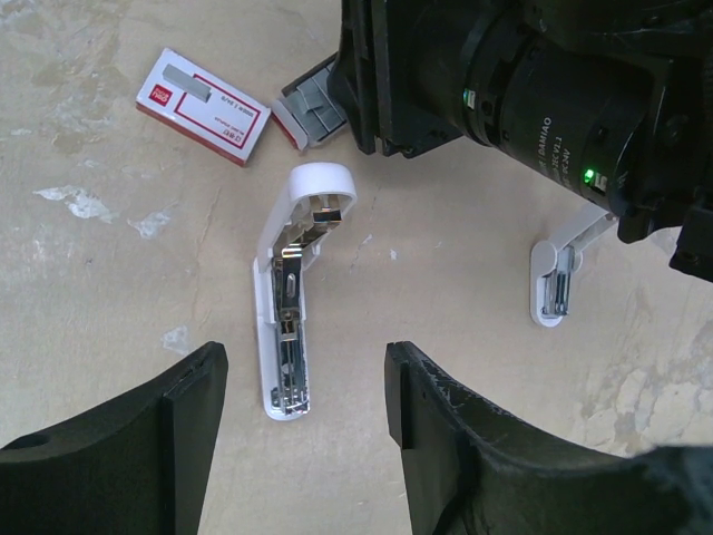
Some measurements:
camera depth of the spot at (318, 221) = 203 mm
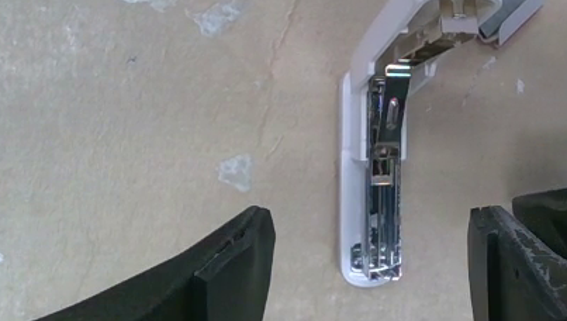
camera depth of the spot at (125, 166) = 280 mm
